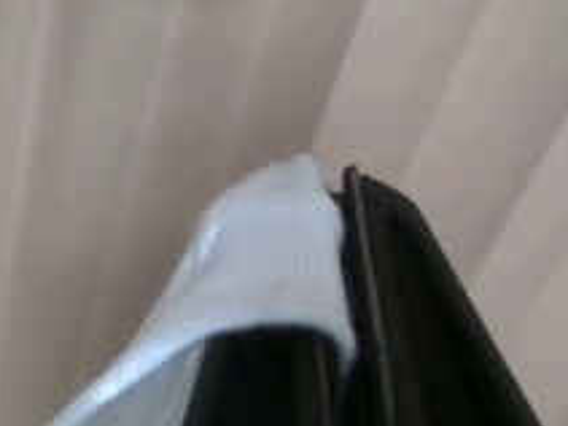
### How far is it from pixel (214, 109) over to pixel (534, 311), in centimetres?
36.5

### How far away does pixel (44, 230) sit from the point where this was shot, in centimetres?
93.3

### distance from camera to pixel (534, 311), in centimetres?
85.9

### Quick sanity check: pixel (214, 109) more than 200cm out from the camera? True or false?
false

